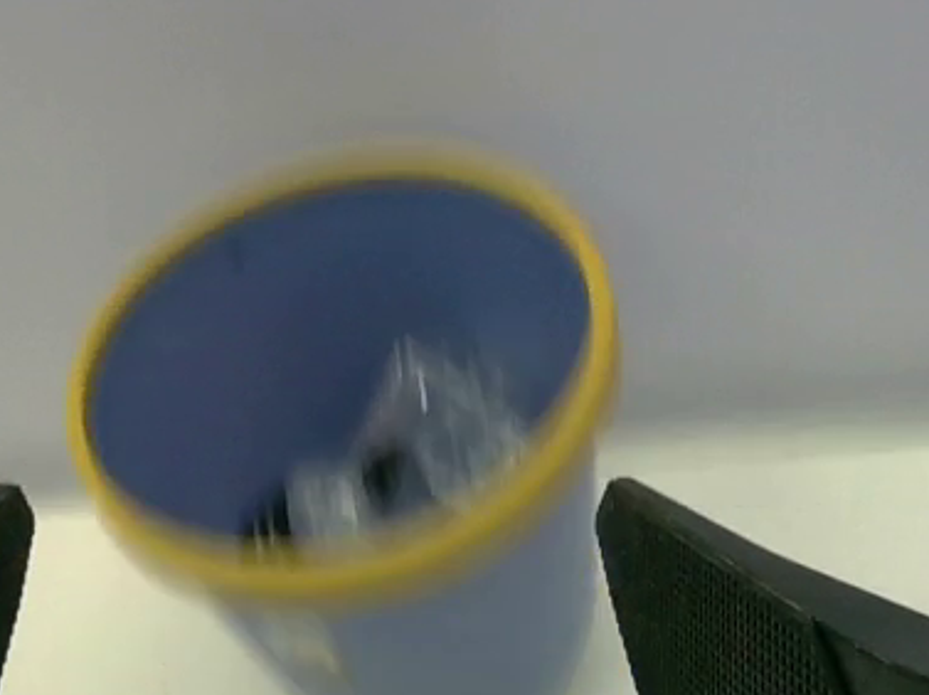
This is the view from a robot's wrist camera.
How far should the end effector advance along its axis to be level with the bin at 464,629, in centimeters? 9.9 cm
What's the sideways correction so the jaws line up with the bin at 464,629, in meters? Right: 0.063 m
